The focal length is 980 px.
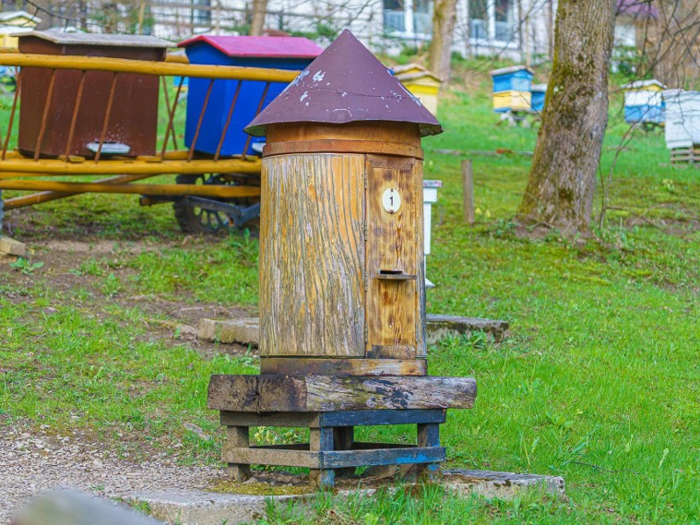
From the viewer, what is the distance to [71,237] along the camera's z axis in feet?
35.1

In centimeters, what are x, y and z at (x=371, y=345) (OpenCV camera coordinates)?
(10, 38, 447)

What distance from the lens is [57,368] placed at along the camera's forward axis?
22.0ft

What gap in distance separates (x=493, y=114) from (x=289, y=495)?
25.3 metres

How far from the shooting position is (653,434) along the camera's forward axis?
5.92 metres

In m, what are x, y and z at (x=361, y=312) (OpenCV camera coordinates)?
(0.05, 0.23, 4.46)

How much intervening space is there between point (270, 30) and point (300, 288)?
21.2 metres

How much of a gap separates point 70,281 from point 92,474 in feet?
13.8

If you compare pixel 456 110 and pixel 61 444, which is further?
pixel 456 110

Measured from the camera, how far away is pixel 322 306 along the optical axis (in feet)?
14.6

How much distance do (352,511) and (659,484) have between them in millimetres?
1705

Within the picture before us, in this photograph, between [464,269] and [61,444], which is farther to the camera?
[464,269]

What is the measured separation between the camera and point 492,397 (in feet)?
21.2

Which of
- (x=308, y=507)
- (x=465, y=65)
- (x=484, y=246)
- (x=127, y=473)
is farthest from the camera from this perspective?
(x=465, y=65)

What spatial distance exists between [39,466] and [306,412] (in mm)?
1678

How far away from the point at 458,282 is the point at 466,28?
29.8 metres

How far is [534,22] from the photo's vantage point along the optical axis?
1482 inches

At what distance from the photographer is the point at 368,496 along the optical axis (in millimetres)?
4240

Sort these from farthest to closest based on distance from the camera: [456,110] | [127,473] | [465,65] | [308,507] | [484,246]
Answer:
[465,65] > [456,110] > [484,246] > [127,473] > [308,507]

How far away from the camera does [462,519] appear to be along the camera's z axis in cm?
415

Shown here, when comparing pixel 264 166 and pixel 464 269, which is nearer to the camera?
pixel 264 166

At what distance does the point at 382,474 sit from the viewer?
463 cm

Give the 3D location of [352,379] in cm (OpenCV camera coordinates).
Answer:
(1, 51, 429)
